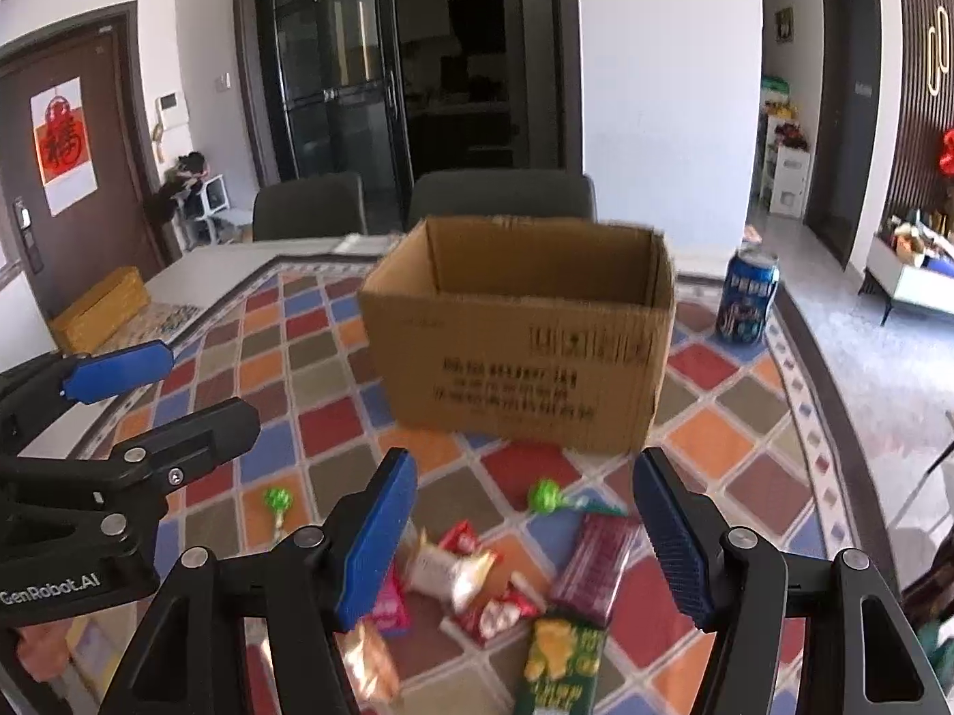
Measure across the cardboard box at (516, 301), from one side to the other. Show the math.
Physical span ≈ 20.0 cm
Edges: (499, 435), (527, 220)
Span in the image = √((527 − 499)² + (435 − 220)²) = 217 px
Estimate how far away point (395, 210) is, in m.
1.766
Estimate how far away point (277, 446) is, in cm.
36.6
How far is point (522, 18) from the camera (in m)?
1.253
